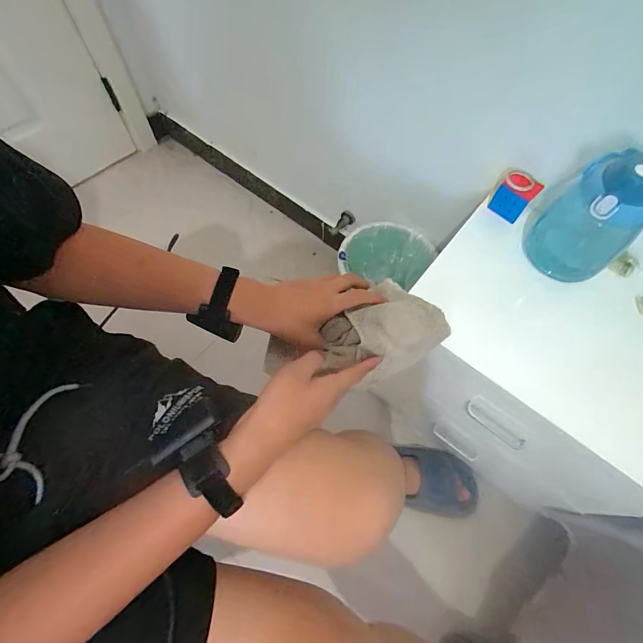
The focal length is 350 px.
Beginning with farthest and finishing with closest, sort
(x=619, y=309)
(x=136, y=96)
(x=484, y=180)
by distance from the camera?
(x=136, y=96) → (x=484, y=180) → (x=619, y=309)

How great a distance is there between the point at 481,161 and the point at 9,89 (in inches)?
49.82

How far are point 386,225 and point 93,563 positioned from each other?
0.775m

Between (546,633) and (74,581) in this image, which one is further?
(546,633)

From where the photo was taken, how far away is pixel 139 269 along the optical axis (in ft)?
1.285

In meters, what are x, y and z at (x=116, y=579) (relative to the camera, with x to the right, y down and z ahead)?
(-0.166, 0.207, 0.316)

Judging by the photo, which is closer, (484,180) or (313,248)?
(484,180)

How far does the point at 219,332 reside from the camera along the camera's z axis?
481mm

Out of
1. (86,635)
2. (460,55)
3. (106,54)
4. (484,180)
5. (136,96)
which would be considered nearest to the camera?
(86,635)

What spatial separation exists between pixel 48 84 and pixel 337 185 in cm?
95.9

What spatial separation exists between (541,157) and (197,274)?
0.559 m

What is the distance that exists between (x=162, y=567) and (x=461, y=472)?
67.8 centimetres

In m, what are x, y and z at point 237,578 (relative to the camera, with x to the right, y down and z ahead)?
(-0.095, 0.290, 0.437)

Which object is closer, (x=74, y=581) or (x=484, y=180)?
(x=74, y=581)

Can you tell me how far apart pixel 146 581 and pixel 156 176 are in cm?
142.9

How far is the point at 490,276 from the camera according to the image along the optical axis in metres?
0.608

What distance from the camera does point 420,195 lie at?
78.1 cm

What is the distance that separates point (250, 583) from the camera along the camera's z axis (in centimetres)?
43.5

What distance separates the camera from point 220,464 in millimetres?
324

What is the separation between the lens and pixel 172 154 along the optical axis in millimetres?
1363

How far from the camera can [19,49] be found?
3.186ft

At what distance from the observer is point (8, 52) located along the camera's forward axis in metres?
0.951

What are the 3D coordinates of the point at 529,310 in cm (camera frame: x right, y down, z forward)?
(37.3, -2.4, 61.5)
